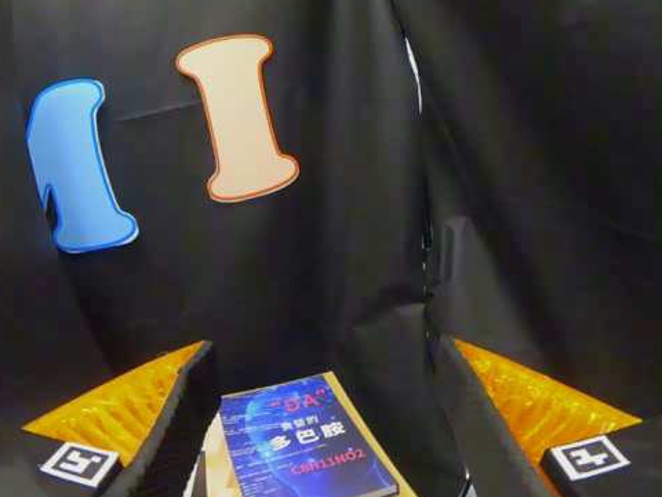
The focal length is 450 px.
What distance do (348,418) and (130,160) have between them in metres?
0.543

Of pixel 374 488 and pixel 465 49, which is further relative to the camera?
pixel 465 49

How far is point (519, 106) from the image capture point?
1.661ft

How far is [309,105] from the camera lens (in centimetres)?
74.7

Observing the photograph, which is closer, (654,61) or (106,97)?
(654,61)

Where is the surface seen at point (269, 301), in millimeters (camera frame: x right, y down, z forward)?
(-116, 118, 839)

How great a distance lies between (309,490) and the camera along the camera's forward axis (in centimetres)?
42.5

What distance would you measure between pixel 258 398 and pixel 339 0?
769mm

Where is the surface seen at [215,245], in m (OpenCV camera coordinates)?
(-0.200, -0.002, 0.758)

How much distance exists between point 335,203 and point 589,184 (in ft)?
1.524

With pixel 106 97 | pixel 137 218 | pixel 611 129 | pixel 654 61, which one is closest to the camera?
pixel 654 61

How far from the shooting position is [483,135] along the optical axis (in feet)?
1.930

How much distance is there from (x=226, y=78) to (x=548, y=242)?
579 millimetres

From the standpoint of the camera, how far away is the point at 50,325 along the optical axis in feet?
1.371

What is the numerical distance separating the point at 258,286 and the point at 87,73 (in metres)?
0.520

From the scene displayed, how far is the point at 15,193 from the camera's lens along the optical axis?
1.249 ft

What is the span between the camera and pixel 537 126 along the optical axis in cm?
49.4

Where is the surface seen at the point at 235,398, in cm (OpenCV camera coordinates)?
(-13.5, 25.2, 60.7)

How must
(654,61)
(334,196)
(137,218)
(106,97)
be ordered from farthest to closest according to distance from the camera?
(334,196) → (137,218) → (106,97) → (654,61)

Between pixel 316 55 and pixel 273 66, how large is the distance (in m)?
0.086

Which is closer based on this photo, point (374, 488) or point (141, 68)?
point (374, 488)

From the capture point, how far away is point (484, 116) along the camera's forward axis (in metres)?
0.571

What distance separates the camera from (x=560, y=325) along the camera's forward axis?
58.1cm
